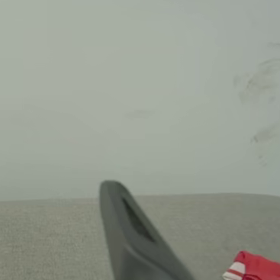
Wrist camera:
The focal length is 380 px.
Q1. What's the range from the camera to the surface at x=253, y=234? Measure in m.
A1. Looks like 0.446 m.

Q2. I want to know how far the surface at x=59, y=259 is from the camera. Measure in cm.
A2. I'd estimate 35.0 cm.

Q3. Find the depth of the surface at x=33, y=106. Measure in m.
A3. That's 0.620 m.

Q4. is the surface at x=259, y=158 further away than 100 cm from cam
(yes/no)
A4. No

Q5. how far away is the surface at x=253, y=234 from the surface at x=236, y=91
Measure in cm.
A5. About 30.3 cm apart.

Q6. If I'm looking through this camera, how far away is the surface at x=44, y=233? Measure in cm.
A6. Its depth is about 39.6 cm.

